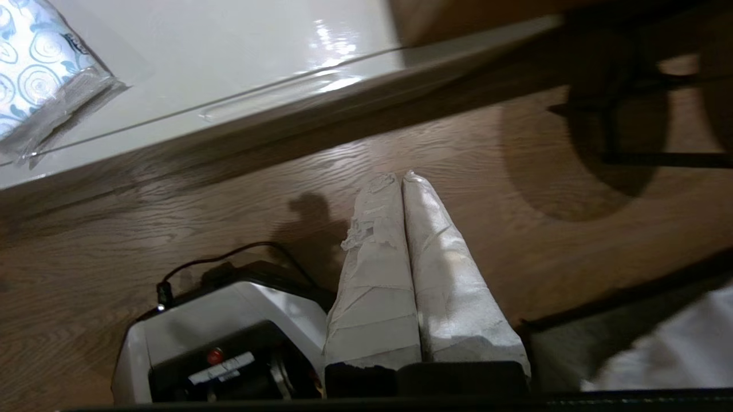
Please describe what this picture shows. The picture shows a downward view of two pale, tape-wrapped gripper fingers above a wood-grain floor, with a white surface bearing a blue-and-white patterned packet at the upper left and a white and black device with a cable at the lower left.
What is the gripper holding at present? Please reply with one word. Nothing
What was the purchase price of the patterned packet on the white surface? Cannot be determined from the photo.
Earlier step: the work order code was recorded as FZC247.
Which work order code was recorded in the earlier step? The recorded work order code was FZC247.
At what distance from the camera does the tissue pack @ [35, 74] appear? About 0.266 metres
